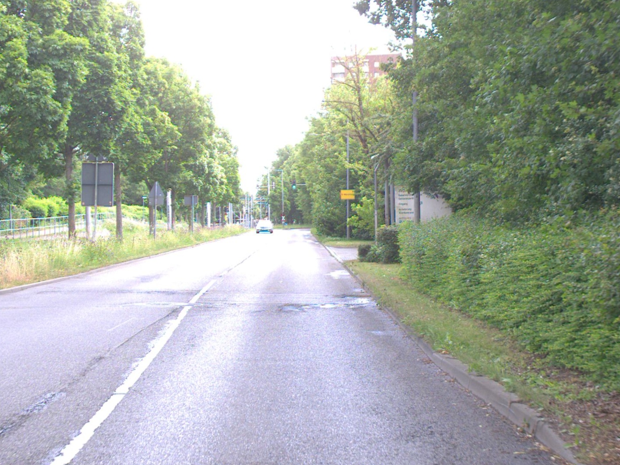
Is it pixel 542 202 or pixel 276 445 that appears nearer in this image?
pixel 276 445

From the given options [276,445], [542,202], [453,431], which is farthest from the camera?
[542,202]

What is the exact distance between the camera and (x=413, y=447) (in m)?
10.3

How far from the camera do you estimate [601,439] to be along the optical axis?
32.3 ft

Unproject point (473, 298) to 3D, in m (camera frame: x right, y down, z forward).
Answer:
(2.38, 0.96, 21.93)

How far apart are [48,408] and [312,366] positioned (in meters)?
4.27

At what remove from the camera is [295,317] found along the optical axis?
77.8 feet

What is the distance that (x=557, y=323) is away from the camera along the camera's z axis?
14.6 meters

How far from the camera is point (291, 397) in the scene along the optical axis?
1316 cm

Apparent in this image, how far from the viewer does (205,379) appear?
14.5 metres

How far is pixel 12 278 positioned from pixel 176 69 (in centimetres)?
4169

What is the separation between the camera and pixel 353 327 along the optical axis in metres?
21.6

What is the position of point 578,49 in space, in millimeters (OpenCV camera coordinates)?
(2428, -1639, 13645)

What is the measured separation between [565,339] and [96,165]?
42.9 metres

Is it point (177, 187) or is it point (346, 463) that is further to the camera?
point (177, 187)

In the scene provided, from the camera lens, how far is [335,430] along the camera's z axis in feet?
36.4

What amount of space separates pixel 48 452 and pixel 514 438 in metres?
3.27

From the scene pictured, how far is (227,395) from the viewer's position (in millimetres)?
13275

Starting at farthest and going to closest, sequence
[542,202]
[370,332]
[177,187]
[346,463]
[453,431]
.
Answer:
[177,187] → [370,332] → [542,202] → [453,431] → [346,463]

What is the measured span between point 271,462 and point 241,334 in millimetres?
10480

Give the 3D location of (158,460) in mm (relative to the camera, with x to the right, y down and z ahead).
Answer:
(-963, 1446, 9555)

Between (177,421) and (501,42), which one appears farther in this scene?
(501,42)

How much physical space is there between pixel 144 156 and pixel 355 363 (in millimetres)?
47195
